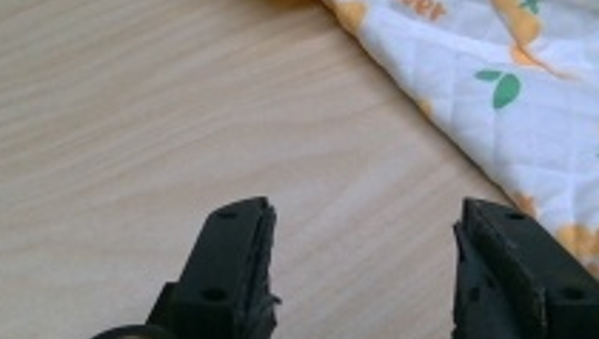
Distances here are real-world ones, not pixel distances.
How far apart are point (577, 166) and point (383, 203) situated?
52 mm

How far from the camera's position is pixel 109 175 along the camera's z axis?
166mm

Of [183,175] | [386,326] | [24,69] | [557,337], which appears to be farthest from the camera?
[24,69]

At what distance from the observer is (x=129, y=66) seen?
192 millimetres

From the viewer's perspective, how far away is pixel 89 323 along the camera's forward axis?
139 mm

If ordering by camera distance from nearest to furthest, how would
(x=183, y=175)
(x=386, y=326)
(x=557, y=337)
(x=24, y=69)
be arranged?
(x=557, y=337), (x=386, y=326), (x=183, y=175), (x=24, y=69)

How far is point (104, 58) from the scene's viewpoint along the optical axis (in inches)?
7.62

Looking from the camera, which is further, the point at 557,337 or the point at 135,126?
the point at 135,126

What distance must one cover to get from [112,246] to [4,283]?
26 millimetres

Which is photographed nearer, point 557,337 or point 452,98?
point 557,337

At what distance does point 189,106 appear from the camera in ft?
0.602

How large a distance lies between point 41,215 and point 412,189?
97 millimetres

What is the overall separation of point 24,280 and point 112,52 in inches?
3.17

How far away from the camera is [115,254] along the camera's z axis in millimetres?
151

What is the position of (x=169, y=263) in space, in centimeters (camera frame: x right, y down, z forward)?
(-3.1, 2.3, 15.0)

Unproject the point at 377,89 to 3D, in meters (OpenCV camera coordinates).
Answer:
(0.024, -0.024, 0.194)

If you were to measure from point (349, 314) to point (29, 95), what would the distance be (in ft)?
0.366

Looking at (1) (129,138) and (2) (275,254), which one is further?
(1) (129,138)

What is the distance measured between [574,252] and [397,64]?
0.248 ft

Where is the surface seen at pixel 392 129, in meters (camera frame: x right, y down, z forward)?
(0.027, -0.011, 0.183)

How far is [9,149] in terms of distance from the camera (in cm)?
16.9

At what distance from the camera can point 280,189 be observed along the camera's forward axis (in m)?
0.167

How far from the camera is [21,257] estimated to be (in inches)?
5.85
